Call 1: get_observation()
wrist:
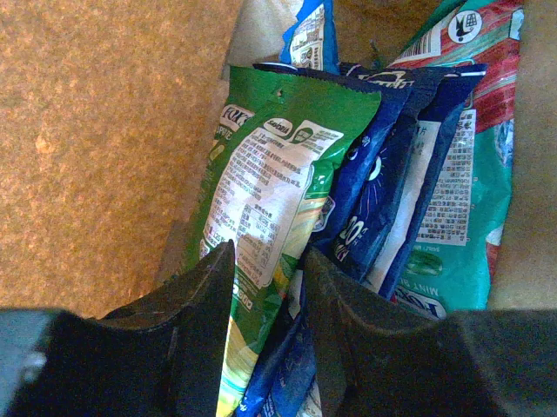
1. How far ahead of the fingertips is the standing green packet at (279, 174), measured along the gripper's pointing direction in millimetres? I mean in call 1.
33
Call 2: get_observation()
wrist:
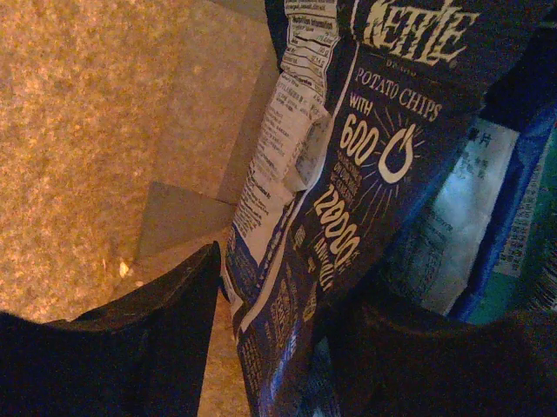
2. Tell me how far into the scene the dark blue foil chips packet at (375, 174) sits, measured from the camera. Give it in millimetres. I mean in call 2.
95
